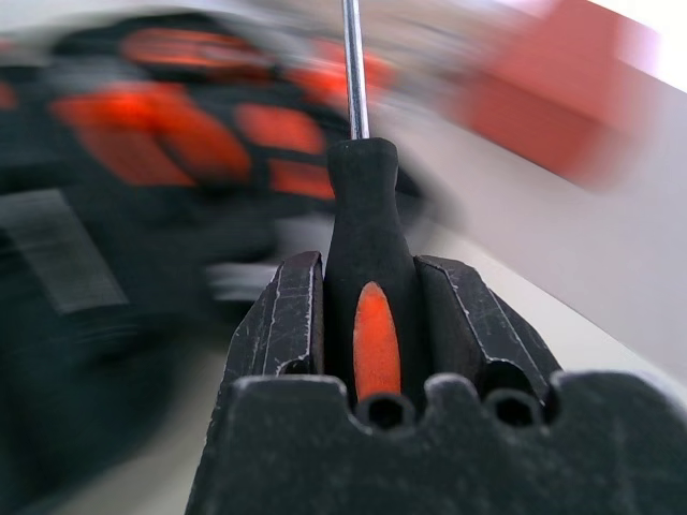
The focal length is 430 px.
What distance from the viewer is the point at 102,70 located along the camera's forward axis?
243mm

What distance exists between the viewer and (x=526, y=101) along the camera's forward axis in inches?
11.71

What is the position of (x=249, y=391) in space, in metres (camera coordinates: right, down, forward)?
(-0.013, 0.020, 0.061)

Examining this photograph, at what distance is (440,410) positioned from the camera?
6.0cm

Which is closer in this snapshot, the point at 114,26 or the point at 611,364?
the point at 611,364

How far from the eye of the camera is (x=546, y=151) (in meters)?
0.31

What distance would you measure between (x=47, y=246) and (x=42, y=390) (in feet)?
0.19

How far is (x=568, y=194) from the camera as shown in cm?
30.2

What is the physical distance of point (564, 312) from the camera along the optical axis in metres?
0.23

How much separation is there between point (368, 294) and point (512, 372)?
3.3 centimetres

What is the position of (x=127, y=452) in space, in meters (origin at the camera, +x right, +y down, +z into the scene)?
(-0.071, 0.066, 0.140)

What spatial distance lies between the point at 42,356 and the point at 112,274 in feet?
0.12

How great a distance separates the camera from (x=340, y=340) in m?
0.09

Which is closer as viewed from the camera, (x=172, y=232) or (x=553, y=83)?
(x=172, y=232)

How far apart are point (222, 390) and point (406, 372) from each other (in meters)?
0.03

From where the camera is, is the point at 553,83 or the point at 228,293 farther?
the point at 553,83

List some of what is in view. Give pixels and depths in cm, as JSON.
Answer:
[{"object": "screwdriver", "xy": [362, 193], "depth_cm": 10.3}]

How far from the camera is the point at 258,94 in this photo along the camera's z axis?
255 mm
